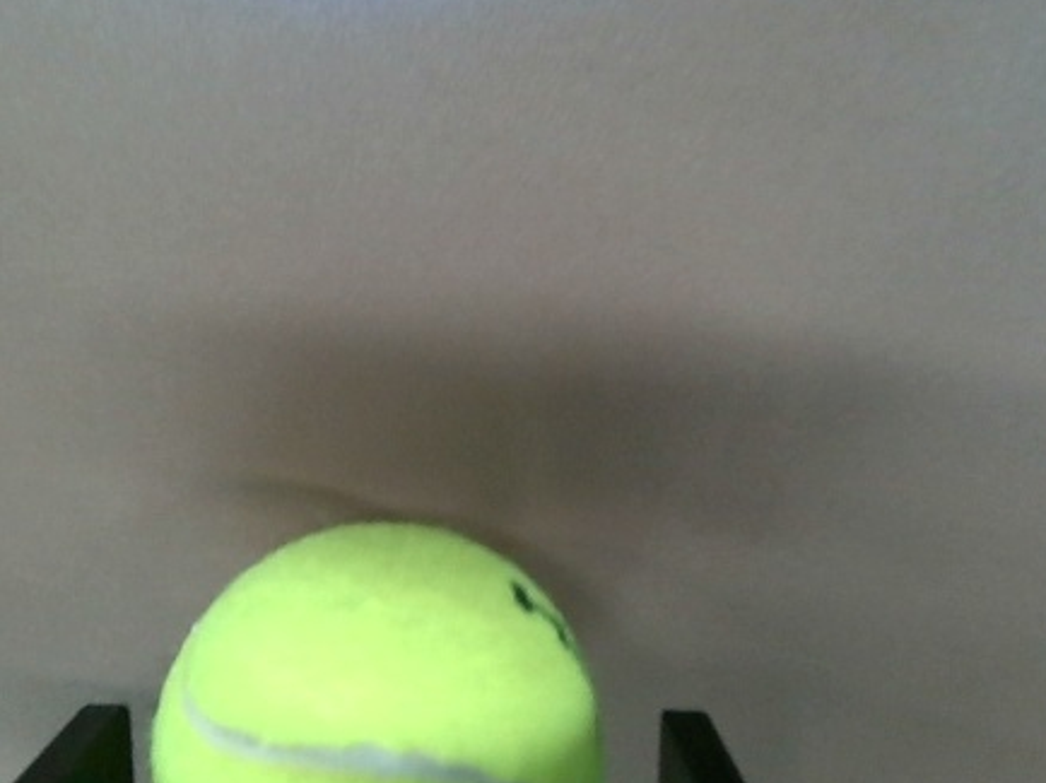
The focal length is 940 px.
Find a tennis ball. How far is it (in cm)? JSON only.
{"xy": [377, 769], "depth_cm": 11.8}
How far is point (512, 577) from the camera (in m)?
0.139
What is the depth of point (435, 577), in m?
0.131
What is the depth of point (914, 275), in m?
0.144
